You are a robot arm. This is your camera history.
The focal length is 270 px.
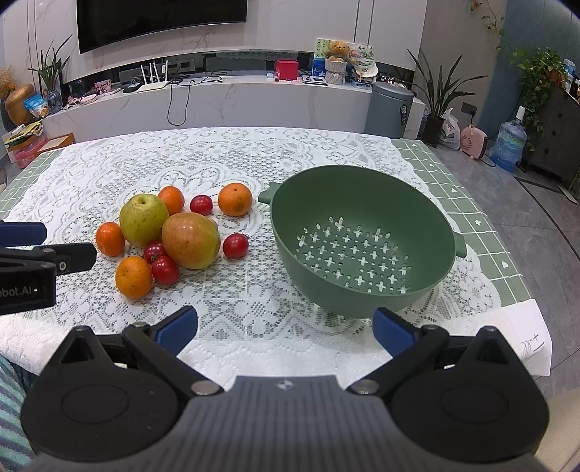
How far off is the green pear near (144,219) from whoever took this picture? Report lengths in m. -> About 0.279 meters
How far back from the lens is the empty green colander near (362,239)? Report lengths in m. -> About 0.355 meters
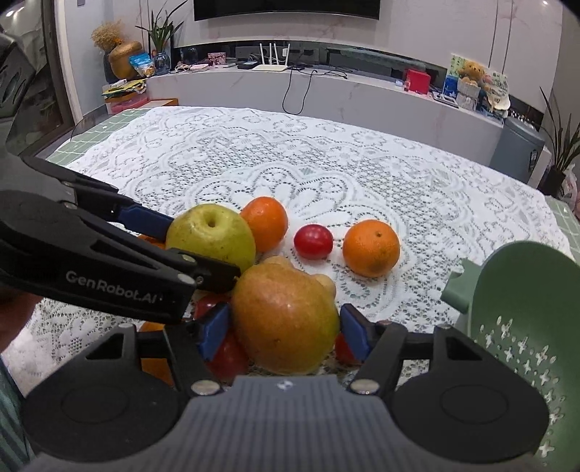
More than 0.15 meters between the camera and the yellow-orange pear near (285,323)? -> No
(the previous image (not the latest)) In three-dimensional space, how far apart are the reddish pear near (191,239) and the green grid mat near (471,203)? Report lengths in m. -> About 0.509 meters
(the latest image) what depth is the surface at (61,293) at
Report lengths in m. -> About 0.064 meters
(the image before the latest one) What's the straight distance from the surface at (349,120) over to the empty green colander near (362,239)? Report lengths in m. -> About 1.476 meters
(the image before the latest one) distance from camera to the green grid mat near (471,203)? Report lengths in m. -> About 0.449 meters
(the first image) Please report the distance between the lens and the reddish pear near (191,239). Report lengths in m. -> About 0.267 meters
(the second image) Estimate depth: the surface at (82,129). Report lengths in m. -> About 1.114 meters
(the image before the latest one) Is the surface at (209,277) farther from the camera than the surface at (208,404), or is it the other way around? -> The surface at (209,277)
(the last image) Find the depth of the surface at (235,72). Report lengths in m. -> About 1.403 meters
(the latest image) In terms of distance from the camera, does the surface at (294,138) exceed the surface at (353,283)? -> Yes
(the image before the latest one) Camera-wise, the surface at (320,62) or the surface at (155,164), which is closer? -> The surface at (155,164)
